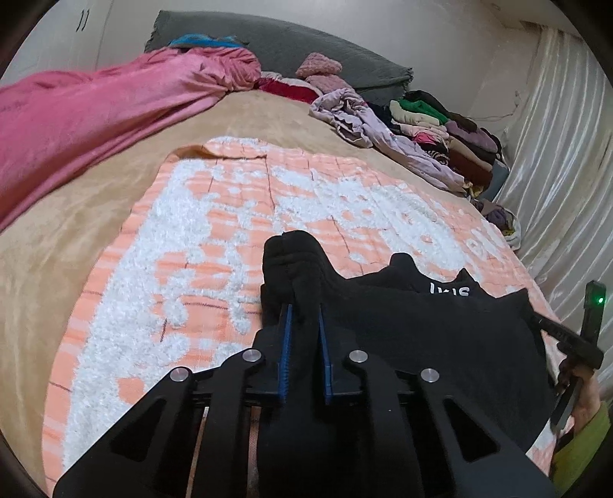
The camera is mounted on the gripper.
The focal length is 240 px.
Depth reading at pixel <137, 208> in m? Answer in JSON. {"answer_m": 0.195}
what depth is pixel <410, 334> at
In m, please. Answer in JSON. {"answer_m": 0.162}
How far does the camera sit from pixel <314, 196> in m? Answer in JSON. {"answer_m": 0.321}
